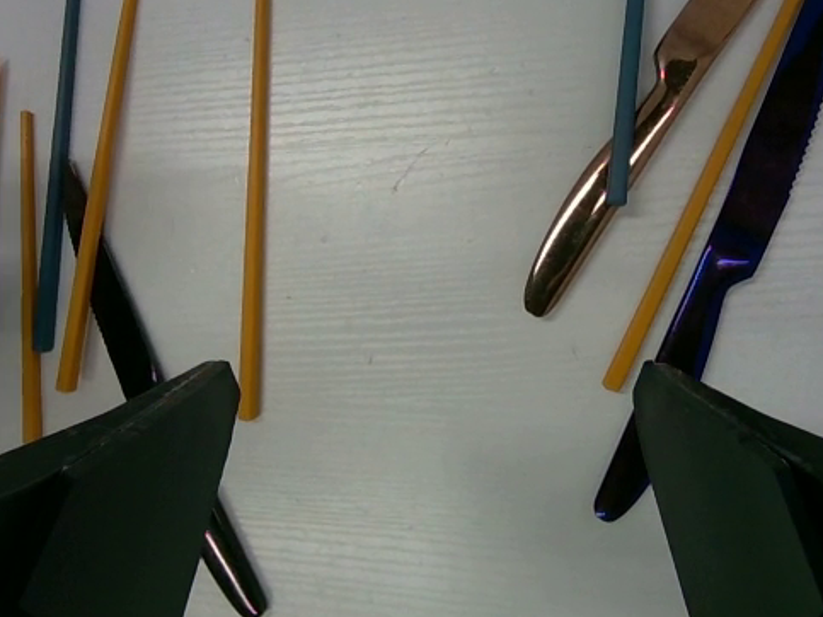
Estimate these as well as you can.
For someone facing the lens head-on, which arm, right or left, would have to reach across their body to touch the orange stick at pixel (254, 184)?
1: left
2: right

1

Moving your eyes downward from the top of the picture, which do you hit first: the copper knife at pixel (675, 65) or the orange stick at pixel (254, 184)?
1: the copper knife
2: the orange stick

1

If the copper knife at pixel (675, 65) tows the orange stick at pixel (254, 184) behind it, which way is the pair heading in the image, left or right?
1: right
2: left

1

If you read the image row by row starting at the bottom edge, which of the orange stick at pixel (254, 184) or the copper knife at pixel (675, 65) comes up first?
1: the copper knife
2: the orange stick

2

